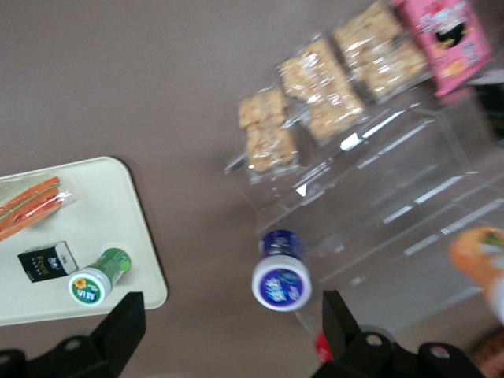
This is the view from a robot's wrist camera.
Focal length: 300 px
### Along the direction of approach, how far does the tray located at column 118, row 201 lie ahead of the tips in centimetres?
31.8 centimetres

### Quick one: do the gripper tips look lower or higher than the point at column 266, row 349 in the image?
Higher

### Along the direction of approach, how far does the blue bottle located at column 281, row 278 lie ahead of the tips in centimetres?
12.9 centimetres

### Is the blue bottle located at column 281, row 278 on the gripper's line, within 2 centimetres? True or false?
False

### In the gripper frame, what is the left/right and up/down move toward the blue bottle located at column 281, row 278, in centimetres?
Right by 3.4 centimetres; down by 4.8 centimetres

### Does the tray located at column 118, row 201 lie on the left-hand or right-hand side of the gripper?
Left

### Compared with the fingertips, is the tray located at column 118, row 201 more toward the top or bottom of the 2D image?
Top

